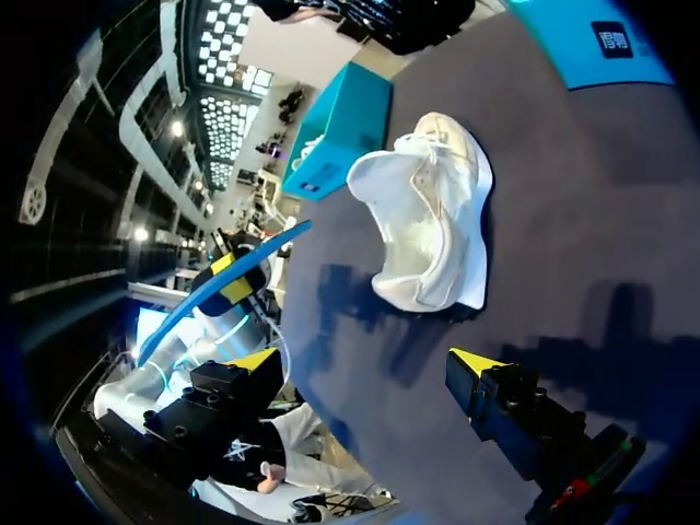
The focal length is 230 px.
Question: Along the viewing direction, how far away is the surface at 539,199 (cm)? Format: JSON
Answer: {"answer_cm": 19.1}

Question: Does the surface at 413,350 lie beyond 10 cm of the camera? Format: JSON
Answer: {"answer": true}

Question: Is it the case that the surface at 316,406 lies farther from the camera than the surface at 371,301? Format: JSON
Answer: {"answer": true}

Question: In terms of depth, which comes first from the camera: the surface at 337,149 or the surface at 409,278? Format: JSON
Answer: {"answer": "surface at 409,278"}

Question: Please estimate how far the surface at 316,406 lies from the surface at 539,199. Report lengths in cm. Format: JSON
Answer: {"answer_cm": 66.3}

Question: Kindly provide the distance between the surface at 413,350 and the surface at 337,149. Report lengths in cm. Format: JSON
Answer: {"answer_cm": 40.3}

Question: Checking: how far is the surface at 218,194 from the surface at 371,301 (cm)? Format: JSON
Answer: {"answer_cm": 796.4}

